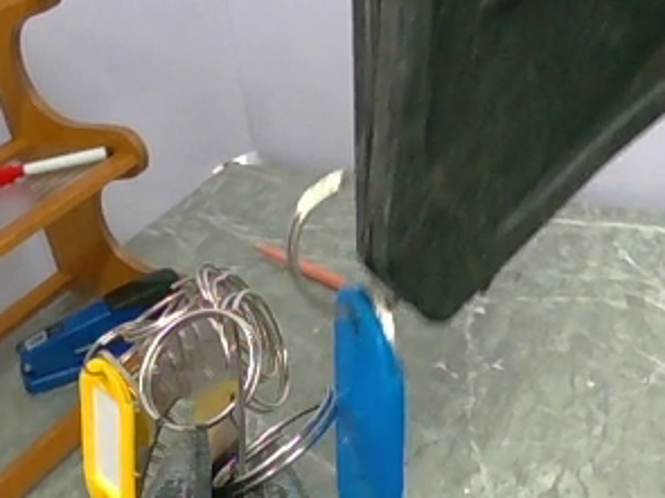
Q1. what is distance of pixel (506,52) to the camera
A1. That's 10.5 cm.

Q2. From the camera's viewpoint, is the blue-tagged key at (366,420) closer in than pixel (249,217)? Return a boolean.
A2. true

Q3. What's the 3D distance the blue-tagged key at (366,420) to the yellow tag at (109,442)?
A3. roughly 11.5 cm

